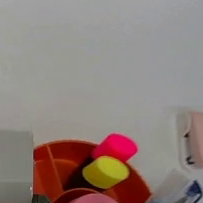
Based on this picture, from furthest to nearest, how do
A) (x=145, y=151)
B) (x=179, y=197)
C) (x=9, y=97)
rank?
(x=145, y=151) → (x=9, y=97) → (x=179, y=197)

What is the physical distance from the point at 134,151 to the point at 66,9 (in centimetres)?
23.7

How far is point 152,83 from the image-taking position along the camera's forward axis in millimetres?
484

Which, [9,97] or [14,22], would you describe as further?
[14,22]

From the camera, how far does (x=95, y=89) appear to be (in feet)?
1.51

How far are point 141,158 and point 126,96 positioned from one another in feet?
0.24

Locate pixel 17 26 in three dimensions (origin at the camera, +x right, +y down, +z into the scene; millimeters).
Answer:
(-96, -85, 456)

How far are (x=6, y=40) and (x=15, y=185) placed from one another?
33.3 cm

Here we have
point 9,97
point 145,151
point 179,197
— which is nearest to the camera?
point 179,197

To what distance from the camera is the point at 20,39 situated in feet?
1.48

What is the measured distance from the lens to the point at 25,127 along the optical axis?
0.42m

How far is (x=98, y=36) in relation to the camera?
483mm

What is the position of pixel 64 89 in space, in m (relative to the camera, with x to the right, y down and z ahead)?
(-0.042, -0.013, 0.448)

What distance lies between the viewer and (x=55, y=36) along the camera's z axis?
466 mm

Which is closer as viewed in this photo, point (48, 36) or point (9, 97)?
point (9, 97)

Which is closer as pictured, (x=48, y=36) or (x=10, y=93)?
(x=10, y=93)

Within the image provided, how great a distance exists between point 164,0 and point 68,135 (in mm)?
213

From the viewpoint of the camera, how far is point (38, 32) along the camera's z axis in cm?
46.1

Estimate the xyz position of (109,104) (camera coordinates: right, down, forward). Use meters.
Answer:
(0.007, 0.004, 0.460)

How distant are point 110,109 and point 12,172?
1.053 feet

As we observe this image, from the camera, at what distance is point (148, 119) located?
0.47 meters

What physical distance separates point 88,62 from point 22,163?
1.086ft

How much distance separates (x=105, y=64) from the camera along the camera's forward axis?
47.4cm
